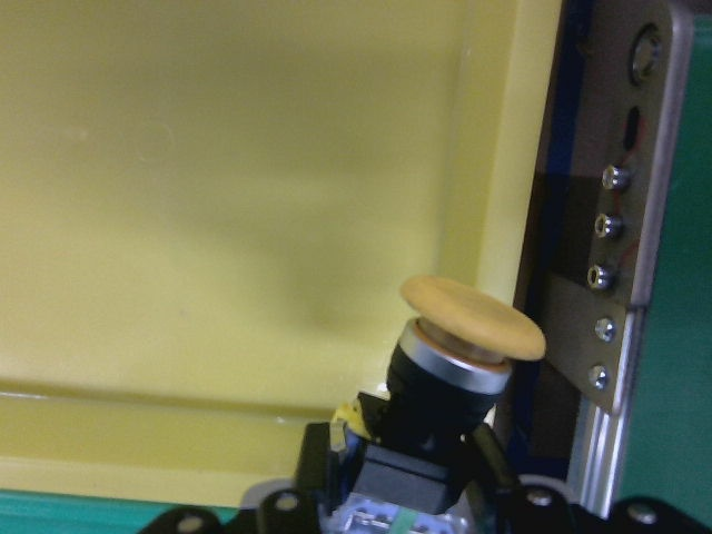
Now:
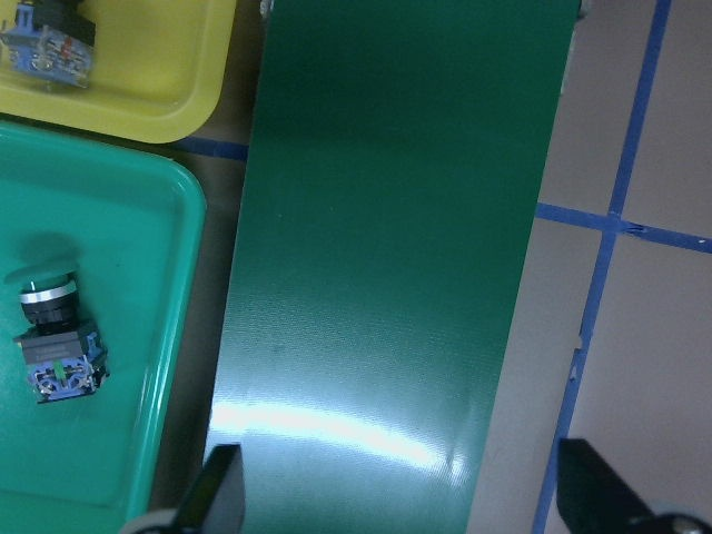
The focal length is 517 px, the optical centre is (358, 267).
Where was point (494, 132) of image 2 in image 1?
out of view
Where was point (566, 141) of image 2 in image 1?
out of view
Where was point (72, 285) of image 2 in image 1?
out of view
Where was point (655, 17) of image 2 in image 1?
out of view
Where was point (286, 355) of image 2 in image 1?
out of view
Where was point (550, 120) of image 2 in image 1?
out of view
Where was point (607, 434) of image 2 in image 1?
out of view
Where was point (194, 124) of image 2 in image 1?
hidden
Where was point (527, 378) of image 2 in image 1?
out of view
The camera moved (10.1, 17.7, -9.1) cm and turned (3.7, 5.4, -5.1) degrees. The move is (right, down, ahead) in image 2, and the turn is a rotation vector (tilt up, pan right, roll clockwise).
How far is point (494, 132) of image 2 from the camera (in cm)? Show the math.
Same point in image 1: out of view, so can't triangulate
Depth: about 26.5 cm
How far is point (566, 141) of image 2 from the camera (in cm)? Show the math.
Same point in image 1: out of view, so can't triangulate
Depth: about 34.0 cm
